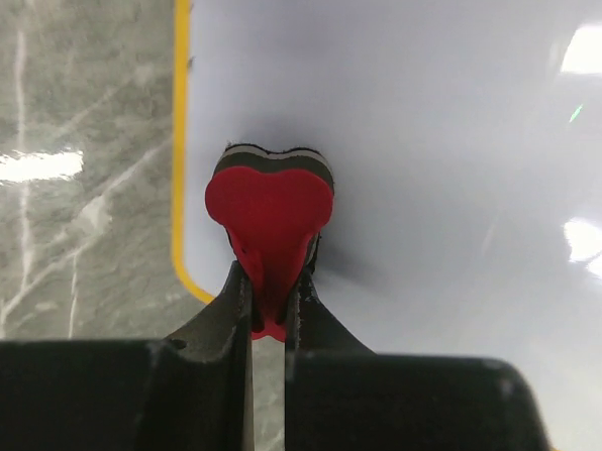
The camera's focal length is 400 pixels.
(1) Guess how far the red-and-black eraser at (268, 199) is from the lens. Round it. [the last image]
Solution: approximately 4 inches
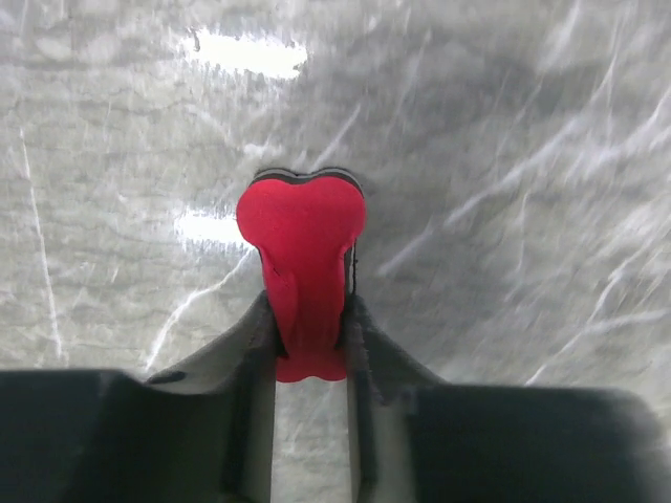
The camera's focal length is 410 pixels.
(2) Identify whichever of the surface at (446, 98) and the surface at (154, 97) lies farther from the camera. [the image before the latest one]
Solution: the surface at (154, 97)
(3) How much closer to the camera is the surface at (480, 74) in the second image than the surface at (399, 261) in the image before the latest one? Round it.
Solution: 1 inch
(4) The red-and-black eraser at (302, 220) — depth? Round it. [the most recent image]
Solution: approximately 5 inches
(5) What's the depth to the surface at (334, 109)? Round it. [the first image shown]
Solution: approximately 5 inches
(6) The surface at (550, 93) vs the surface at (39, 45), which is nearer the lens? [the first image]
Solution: the surface at (550, 93)
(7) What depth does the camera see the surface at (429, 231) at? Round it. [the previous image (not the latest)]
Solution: approximately 6 inches
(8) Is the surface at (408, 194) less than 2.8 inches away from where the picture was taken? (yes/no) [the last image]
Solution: no
